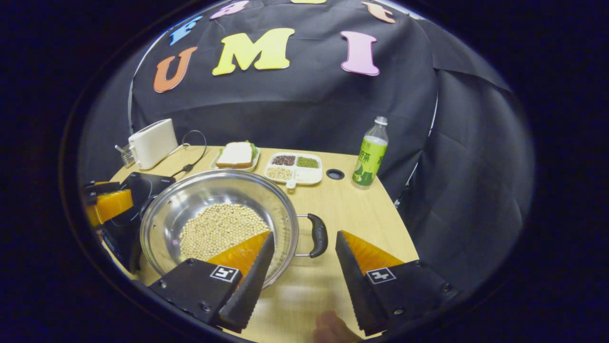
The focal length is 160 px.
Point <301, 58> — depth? Looks like 46.6 cm.
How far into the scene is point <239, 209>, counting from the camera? About 27.3 cm from the camera.
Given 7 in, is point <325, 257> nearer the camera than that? no
